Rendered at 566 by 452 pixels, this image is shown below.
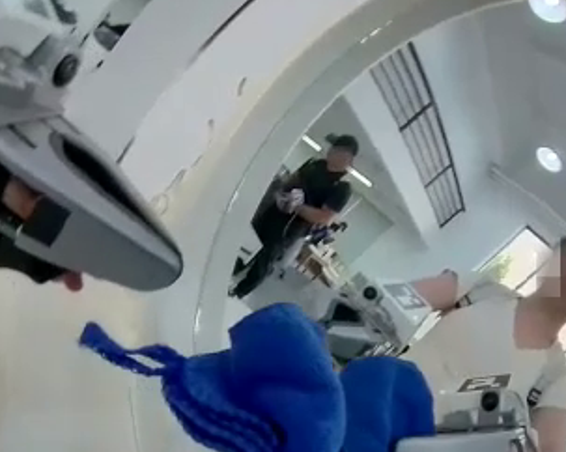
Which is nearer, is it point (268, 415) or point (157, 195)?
point (268, 415)

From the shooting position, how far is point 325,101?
312mm

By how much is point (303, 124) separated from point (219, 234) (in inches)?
5.79

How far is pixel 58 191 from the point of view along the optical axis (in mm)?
94

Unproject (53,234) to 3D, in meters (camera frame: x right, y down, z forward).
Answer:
(-0.089, -0.002, 0.097)

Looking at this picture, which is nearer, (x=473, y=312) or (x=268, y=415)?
(x=268, y=415)

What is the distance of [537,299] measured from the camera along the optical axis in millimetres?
472

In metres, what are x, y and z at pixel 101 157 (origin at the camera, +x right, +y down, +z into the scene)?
(-0.097, -0.042, 0.146)

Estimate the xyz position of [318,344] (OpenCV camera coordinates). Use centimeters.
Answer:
(1.2, 3.9, 8.6)

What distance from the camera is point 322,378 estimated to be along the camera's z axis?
79 mm

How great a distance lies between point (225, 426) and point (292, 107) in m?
0.296

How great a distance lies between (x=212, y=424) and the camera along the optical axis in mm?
77

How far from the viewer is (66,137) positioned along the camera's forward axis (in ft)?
0.411

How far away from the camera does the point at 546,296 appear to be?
460 mm

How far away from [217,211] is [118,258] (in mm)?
172

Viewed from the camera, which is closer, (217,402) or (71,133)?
(217,402)

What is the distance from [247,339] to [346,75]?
30.5cm

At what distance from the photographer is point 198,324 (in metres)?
0.250

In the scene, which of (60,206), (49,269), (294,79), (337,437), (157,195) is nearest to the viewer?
(337,437)

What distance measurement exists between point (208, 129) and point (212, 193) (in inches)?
4.67

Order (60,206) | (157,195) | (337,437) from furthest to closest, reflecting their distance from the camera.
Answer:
1. (157,195)
2. (60,206)
3. (337,437)

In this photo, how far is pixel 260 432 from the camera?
0.235ft

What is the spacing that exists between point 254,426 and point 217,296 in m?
0.204
